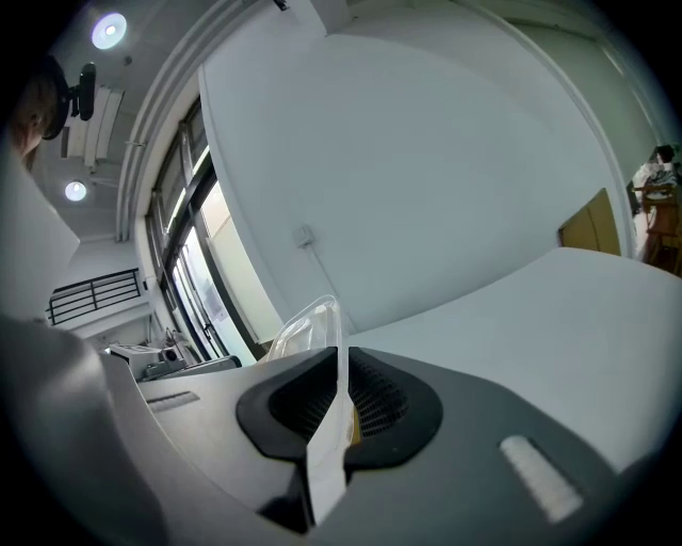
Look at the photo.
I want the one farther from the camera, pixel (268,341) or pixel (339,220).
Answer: Pixel (268,341)
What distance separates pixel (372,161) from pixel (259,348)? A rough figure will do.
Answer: 187 cm
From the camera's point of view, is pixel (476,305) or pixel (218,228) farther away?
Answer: Pixel (218,228)
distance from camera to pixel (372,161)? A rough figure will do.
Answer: 58 cm
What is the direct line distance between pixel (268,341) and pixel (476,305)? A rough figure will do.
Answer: 168 cm
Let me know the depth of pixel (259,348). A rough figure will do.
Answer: 150 cm
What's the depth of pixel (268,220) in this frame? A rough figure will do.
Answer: 79 cm
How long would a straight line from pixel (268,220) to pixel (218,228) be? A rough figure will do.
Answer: 113 cm
